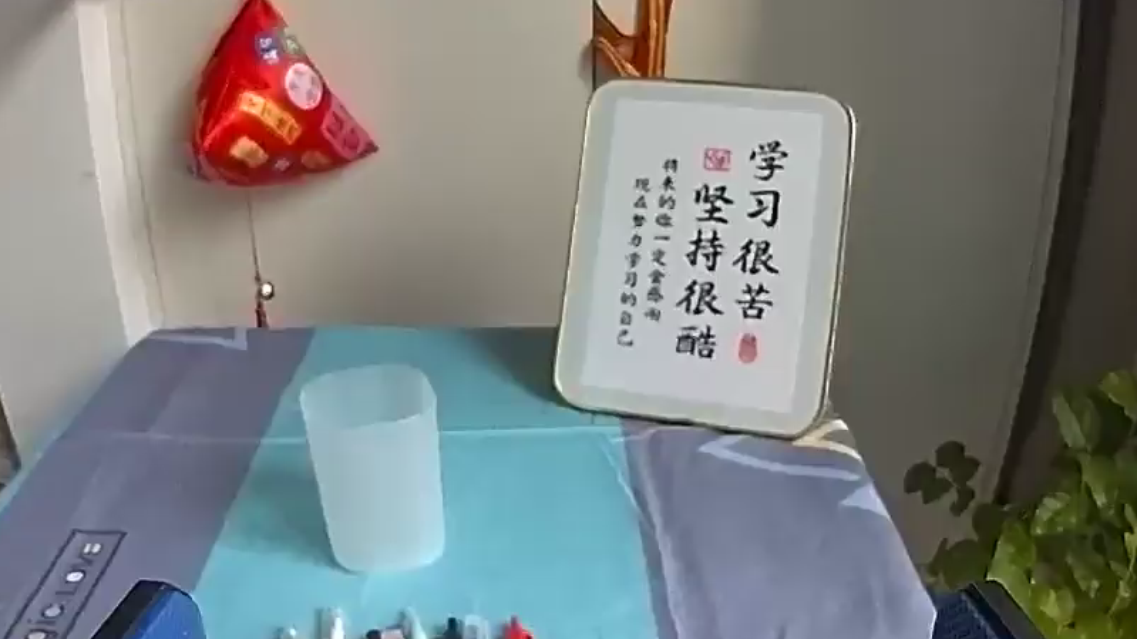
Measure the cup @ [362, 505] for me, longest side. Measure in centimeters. I'd say 11.5 cm.
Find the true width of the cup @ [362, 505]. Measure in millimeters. I'd estimate 65 mm.
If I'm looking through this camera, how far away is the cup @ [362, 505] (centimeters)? It's about 44.7 cm away.
